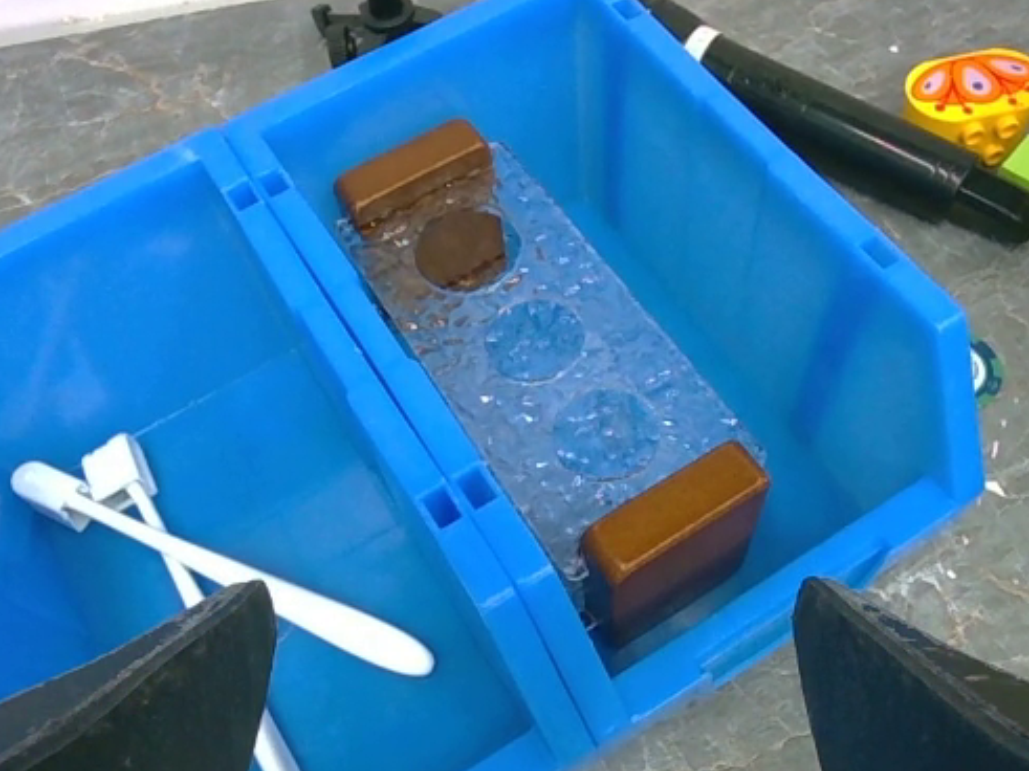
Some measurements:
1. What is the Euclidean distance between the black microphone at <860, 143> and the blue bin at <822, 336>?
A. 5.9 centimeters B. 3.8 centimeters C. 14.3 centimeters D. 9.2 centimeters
C.
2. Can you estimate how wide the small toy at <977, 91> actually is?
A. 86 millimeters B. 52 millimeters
B.
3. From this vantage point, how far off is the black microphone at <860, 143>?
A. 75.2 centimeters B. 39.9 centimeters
B.
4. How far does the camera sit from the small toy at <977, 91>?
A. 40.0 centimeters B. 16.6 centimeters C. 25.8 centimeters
A.
